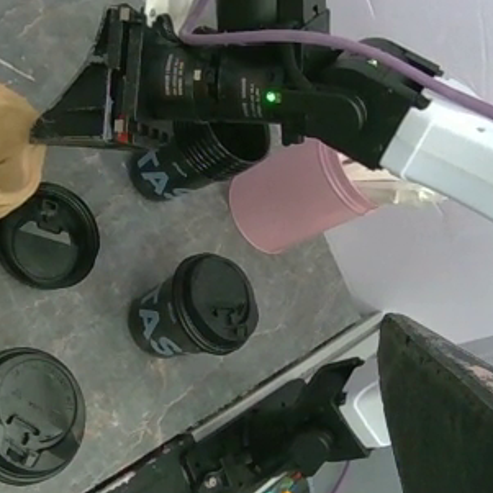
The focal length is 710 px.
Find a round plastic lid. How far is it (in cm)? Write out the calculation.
Pixel: (23, 434)
Endpoints: (15, 483), (40, 351)
Size in the image = sqrt((40 - 15)**2 + (483 - 351)**2) = 134 px
True size ~ 8.6 cm
Distance = focal length * true size / size in the image = 710 * 8.6 / 134 = 45.6 cm
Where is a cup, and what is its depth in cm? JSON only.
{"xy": [192, 316], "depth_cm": 59.0}
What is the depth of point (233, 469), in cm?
68.2
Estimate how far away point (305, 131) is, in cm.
46.6
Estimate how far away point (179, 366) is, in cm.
69.5
